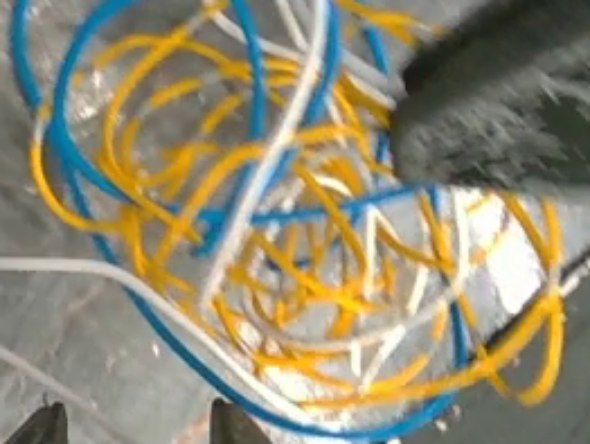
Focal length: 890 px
Please verify whether the lens is less than 0.25 metres from point [84, 199]. Write 1 for yes and 0 for no. Answer: 1
How far apart, point to point, are point [28, 210] and point [336, 246]? Report lengths in m. Answer: 0.068
What's the depth of point [82, 224] in this frame? Report lengths in m. Answer: 0.157
At what distance from the camera does point [226, 55] appear? Report lengths in m. Answer: 0.166
